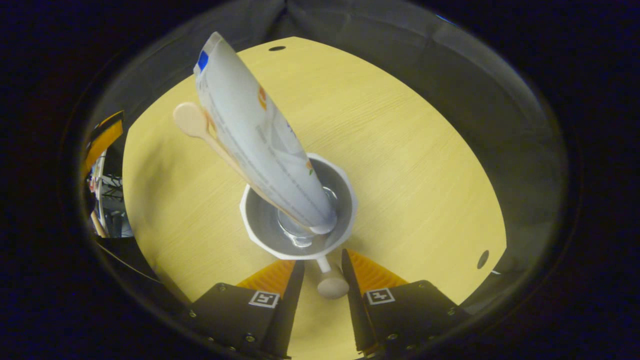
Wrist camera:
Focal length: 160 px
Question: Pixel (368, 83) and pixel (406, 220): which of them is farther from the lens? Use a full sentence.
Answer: Comparing pixel (406, 220) and pixel (368, 83), the more distant object is pixel (368, 83).

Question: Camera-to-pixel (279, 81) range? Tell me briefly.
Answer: The scene depth at pixel (279, 81) is 26.7 cm.

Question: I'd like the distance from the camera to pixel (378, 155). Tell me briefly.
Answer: From the lens, pixel (378, 155) is about 23.4 cm away.

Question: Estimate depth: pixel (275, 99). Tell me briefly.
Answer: The scene depth at pixel (275, 99) is 25.3 cm.

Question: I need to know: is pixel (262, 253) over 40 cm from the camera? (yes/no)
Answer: No.

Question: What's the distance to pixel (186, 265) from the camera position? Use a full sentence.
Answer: Seen from the camera, pixel (186, 265) lies at a depth of 18.9 cm.

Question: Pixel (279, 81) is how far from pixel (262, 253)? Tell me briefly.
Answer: distance from pixel (262, 253) to pixel (279, 81) is roughly 36.9 cm

